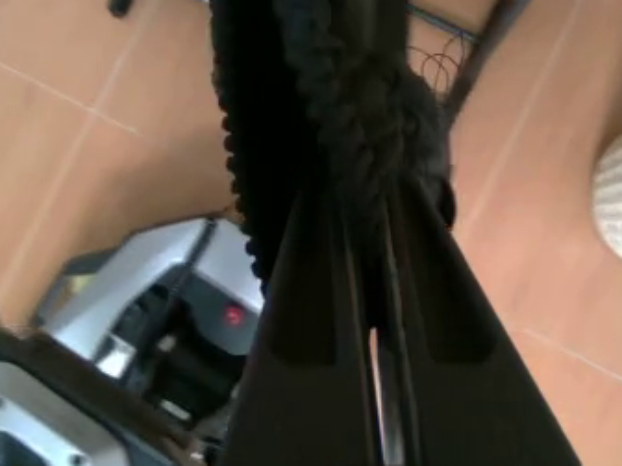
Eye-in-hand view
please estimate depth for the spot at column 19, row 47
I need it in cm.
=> Approximately 136.5 cm.
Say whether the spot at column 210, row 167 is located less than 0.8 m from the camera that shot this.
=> No.
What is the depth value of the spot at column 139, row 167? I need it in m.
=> Approximately 1.336 m.
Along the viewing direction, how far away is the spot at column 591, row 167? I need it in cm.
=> Approximately 126.5 cm.
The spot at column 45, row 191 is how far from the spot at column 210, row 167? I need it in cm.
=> Approximately 37.8 cm.
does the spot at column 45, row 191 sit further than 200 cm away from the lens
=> No.
